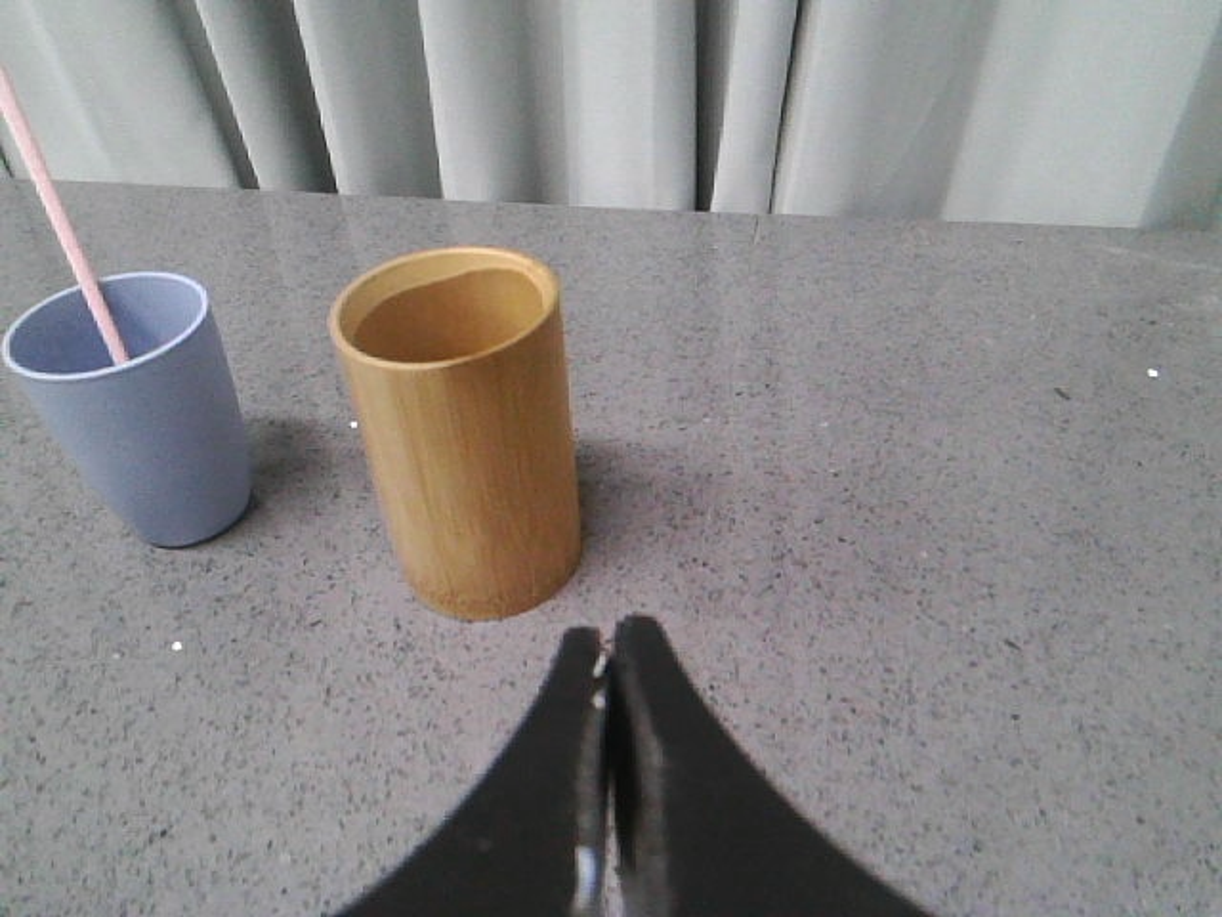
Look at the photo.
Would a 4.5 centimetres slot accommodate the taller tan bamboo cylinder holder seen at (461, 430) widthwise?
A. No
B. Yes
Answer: A
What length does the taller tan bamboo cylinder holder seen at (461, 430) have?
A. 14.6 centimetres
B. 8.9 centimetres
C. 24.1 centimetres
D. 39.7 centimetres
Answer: A
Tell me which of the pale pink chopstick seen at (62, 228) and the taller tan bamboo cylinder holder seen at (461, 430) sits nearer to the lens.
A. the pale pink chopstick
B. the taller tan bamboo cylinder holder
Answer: B
